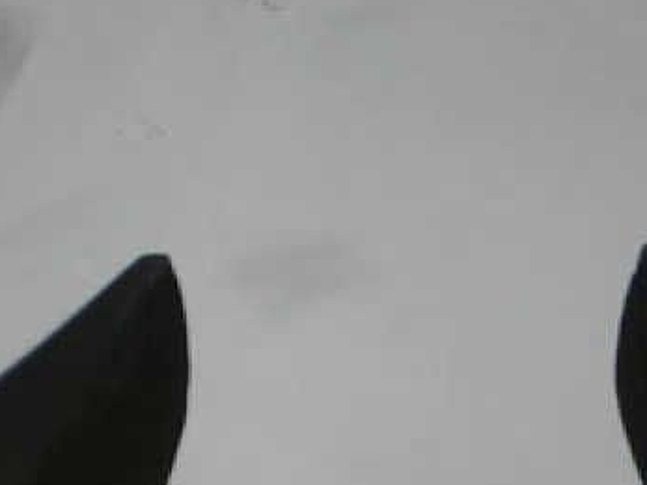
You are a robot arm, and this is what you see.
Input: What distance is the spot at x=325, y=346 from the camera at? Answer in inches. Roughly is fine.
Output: About 14 inches.
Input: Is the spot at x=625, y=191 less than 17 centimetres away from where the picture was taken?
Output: Nope.
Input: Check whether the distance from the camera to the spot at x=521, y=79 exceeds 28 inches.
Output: Nope.
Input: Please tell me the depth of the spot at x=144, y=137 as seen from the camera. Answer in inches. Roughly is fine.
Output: About 17 inches.
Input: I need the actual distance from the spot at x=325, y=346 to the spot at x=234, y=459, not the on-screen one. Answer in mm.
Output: About 52 millimetres.
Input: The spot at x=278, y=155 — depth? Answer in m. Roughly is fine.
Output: About 0.42 metres.
